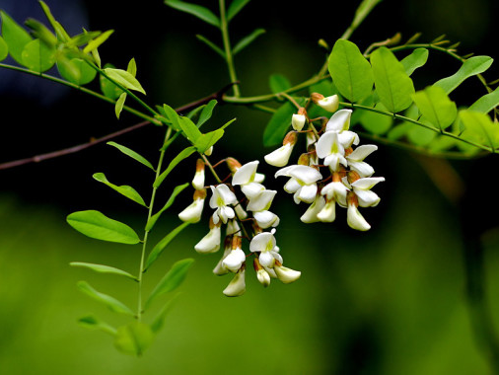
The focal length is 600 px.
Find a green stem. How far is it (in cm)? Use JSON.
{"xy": [145, 231], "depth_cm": 29.8}
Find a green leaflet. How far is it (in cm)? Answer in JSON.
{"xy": [102, 227], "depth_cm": 28.7}
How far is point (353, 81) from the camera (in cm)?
28.5
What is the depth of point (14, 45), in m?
0.303
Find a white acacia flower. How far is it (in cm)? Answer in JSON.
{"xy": [301, 182], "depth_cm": 26.7}
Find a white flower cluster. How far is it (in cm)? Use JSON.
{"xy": [235, 226], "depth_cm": 28.1}
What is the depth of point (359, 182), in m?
0.265
